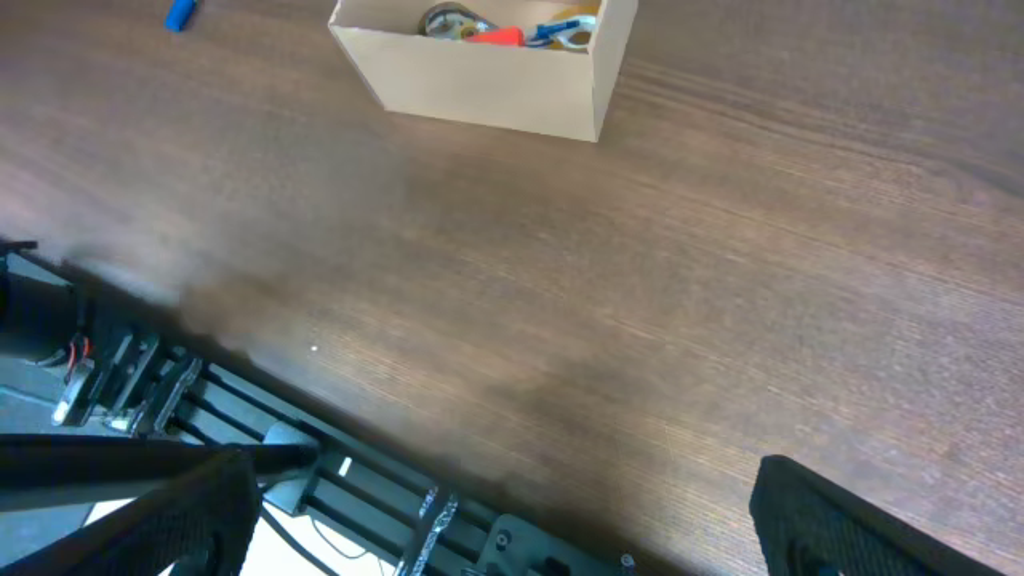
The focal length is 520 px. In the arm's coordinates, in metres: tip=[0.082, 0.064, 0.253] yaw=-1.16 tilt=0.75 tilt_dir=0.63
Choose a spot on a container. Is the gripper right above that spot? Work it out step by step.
Container: at (498, 72)
Going straight down, the gripper lands at: (586, 454)
Error right in the image ≈ -0.046 m
Error up in the image ≈ 0.245 m
Image right, in the arm's axes = (cos(yaw), sin(yaw)) = (cos(-1.16), sin(-1.16)) = (0.399, -0.917)
Image up, in the arm's axes = (-sin(yaw), cos(yaw)) = (0.917, 0.399)
Move = error right · image right + error up · image up = -0.046 · (0.399, -0.917) + 0.245 · (0.917, 0.399) = (0.206, 0.140) m
New position = tip + move = (0.082, 0.064) + (0.206, 0.140) = (0.288, 0.204) m
Distance to move = √(0.206² + 0.140²) = 0.249 m
Lined up (within 0.02 m)? 0.249 ≥ 0.02, so no
